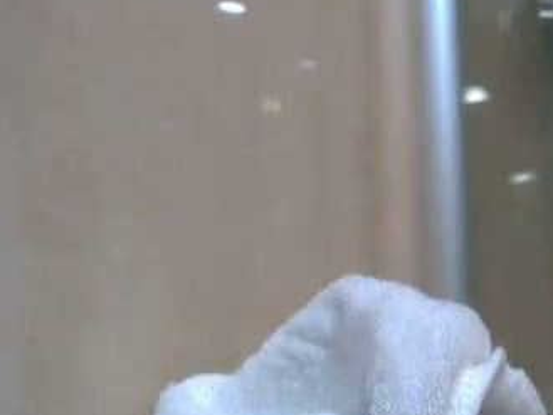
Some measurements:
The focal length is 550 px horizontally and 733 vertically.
Input: between the surface at (204,42) and the surface at (52,320) which is further from camera
Output: The surface at (204,42).
Input: Determine whether the surface at (204,34) or the surface at (382,118) is closer to the camera.
Output: The surface at (204,34).
Input: Is the surface at (148,373) less than 40cm from the camera? Write 1 for yes and 0 for no.
Output: 1
Input: At what distance from the camera does the surface at (241,267) appear? No need to be exact.
Output: 30cm.
